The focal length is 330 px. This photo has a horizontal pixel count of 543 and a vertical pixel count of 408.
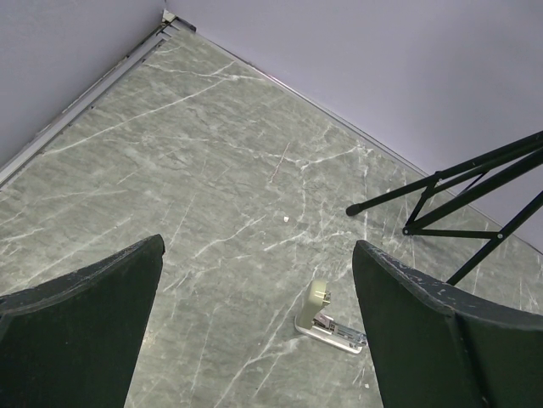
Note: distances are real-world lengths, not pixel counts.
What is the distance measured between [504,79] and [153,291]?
2.147 ft

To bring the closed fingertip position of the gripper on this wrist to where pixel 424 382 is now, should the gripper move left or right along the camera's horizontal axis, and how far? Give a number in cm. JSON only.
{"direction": "right", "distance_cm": 4.3}

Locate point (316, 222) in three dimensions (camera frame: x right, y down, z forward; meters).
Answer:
(0.074, 0.026, 0.542)

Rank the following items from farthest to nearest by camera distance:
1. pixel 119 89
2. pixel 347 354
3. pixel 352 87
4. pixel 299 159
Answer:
pixel 352 87
pixel 299 159
pixel 119 89
pixel 347 354

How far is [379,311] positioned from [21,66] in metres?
0.439

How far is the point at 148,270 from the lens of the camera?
0.131 metres

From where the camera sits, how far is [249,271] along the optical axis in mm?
454

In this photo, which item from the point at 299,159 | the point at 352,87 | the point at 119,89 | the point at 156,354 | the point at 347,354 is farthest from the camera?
the point at 352,87

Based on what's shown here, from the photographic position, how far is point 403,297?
9.3cm

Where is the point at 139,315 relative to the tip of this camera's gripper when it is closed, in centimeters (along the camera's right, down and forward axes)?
(-4.3, 2.3, -2.6)

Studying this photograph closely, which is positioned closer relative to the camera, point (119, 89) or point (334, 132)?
point (119, 89)

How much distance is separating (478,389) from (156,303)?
1.226ft

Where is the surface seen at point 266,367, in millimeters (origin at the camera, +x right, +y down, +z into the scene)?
(-4, 197, 404)

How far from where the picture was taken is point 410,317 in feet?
0.288

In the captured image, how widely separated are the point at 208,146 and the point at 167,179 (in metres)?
0.092

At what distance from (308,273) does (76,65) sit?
437mm

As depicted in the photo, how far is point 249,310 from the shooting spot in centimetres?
42.8

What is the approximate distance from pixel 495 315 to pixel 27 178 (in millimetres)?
468

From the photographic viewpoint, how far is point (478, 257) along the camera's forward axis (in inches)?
19.88

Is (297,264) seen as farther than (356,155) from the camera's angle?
No

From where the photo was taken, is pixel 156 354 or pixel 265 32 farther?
pixel 265 32

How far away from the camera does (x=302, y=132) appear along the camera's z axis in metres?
0.630

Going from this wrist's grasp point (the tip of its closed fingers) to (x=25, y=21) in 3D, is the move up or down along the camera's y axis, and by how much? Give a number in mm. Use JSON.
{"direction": "up", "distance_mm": 207}

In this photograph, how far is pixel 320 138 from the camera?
64.3 cm

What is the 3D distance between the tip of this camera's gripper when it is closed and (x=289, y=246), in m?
0.355

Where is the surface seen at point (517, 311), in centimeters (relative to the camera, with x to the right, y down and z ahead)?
(5.6, 2.4, 7.5)

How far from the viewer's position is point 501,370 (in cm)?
5.7
